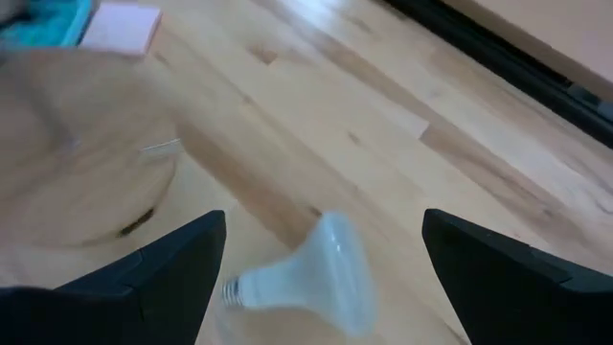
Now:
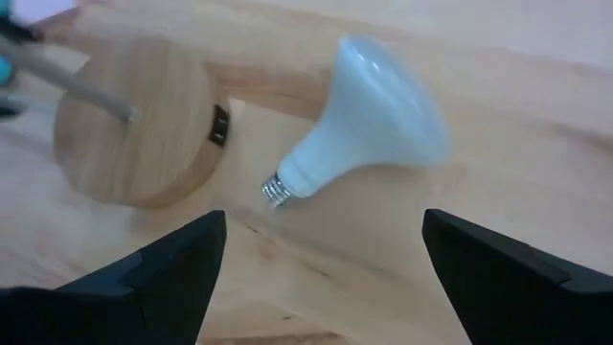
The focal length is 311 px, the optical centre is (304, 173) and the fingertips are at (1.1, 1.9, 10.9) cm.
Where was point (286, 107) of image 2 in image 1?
[270, 225]
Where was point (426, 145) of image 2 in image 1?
[350, 319]
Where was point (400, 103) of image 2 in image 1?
[343, 282]
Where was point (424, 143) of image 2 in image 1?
[349, 317]
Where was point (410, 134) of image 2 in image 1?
[341, 307]
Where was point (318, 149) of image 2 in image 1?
[276, 280]
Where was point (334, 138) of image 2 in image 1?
[291, 279]
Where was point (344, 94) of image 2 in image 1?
[311, 254]
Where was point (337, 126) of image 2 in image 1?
[297, 272]
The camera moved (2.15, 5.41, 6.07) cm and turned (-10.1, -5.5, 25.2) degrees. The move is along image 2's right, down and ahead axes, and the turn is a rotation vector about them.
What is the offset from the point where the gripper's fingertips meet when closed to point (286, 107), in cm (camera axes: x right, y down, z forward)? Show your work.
In image 1: (270, 225)
Lens distortion: small
Without the rotation = (270, 225) rotated by (10.1, 5.5, -25.2) degrees = (313, 174)
Shift in y = 174 - 107 = 67 px
Pixels from centre = 174 - 173 = 1 px
Depth = (focal length * move down - pixels from centre * move ahead) / shift = (311 * 5.41 - 1 * 6.07) / 67 = (1682.51 - 6.07) / 67 = 1676.44 / 67 = 25.0 cm
Right of the camera = (x - centre x) * depth / focal length = (286 - 304) * 25.0 / 311 = -1.4 cm
Down from the camera = (y - centre y) * depth / focal length = (107 - 173) * 25.0 / 311 = -5.3 cm
Offset = (right, down, depth) - fingertips = (-1.4, -5.3, 25.0) - (1.1, 1.9, 10.9) = (-2.5, -7.2, 14.1) cm
If I closed now, would that point be between the fingertips? no
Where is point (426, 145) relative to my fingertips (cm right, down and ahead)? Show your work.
In image 1: (350, 319)
Lens distortion: small
Without the rotation = (350, 319) rotated by (10.1, 5.5, -25.2) degrees = (422, 223)
Shift in y = 223 - 145 = 78 px
Pixels from centre = 223 - 173 = 50 px
Depth = (focal length * move down - pixels from centre * move ahead) / shift = (311 * 5.41 - 50 * 6.07) / 78 = (1682.51 - 303.5) / 78 = 1379.01 / 78 = 17.7 cm
Right of the camera = (x - centre x) * depth / focal length = (426 - 304) * 17.7 / 311 = 6.9 cm
Down from the camera = (y - centre y) * depth / focal length = (145 - 173) * 17.7 / 311 = -1.6 cm
Offset = (right, down, depth) - fingertips = (6.9, -1.6, 17.7) - (1.1, 1.9, 10.9) = (5.8, -3.5, 6.8) cm
If I closed now, would that point be between the fingertips? no
